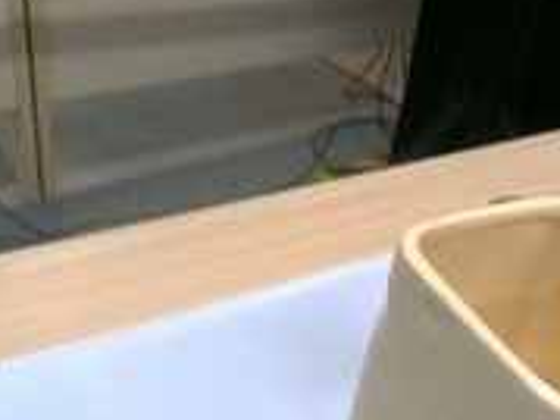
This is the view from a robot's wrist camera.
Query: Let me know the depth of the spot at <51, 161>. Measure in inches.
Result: About 59.3 in.
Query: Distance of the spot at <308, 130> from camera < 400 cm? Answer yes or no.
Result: Yes.
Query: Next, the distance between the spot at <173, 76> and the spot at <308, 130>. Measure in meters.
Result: About 0.535 m.
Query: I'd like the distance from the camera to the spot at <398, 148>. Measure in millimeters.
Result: About 1557 mm.
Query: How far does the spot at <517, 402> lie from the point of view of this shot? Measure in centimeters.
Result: About 17.2 cm.
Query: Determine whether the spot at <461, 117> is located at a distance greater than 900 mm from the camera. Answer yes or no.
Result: Yes.
